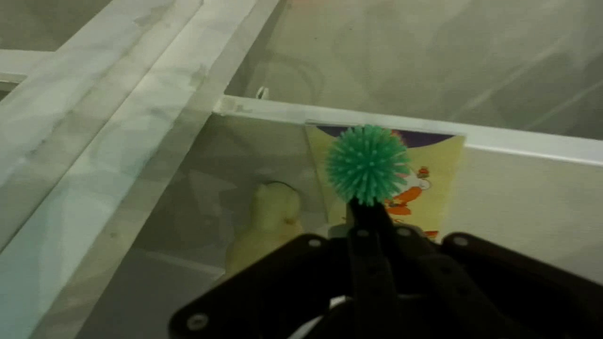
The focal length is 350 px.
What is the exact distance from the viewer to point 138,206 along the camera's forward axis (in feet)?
0.643

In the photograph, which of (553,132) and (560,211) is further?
(553,132)

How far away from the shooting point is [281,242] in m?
0.291

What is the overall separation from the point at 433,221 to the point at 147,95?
0.794ft

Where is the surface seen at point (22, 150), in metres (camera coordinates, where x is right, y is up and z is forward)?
(-0.149, 0.012, 0.183)

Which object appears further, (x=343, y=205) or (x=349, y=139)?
(x=343, y=205)

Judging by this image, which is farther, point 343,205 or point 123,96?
point 343,205

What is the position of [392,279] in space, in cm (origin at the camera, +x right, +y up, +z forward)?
(2.4, -2.9, 9.5)

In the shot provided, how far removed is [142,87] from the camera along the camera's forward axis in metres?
0.229

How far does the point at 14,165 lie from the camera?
177 mm

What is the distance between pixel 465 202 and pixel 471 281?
191 mm

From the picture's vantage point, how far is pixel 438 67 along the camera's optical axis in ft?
1.625

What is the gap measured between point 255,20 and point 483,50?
1.062 feet

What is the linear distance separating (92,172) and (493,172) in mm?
250

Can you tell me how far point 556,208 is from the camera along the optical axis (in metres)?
0.244

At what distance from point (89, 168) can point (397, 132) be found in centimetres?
18.9

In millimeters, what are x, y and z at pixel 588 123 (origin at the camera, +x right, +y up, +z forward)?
(410, 71, 500)

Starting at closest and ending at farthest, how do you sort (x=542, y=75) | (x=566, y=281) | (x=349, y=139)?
(x=566, y=281) → (x=349, y=139) → (x=542, y=75)

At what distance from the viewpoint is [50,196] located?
184 mm

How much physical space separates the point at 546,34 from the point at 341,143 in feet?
1.359

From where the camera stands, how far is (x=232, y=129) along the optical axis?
282 mm

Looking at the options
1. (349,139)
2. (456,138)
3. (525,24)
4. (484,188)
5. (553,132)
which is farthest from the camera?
(553,132)

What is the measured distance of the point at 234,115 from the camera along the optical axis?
269mm
